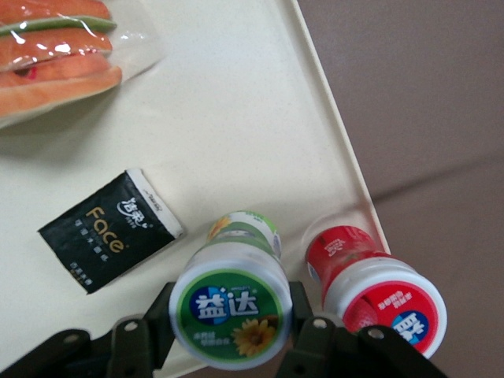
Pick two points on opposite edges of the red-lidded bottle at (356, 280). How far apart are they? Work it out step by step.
Physical span ≈ 9.6 cm
Edge pixels: (308, 244), (439, 344)
Span in the image = √((439 − 308)² + (344 − 244)²) = 165 px
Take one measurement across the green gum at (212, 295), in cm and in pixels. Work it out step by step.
Physical span ≈ 5.0 cm
Edge pixels: (169, 304), (287, 281)
Span in the image = √((287 − 169)² + (304 − 281)²) = 120 px
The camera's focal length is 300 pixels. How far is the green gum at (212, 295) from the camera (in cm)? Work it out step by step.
Depth = focal length × physical span ÷ span in the image = 300 × 5.0 ÷ 120 = 12.5 cm
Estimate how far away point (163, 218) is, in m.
0.197
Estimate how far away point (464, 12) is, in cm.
19.7
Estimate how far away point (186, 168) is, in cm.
21.4
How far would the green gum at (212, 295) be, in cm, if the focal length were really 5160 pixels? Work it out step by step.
Depth = focal length × physical span ÷ span in the image = 5160 × 5.0 ÷ 120 = 215.0 cm
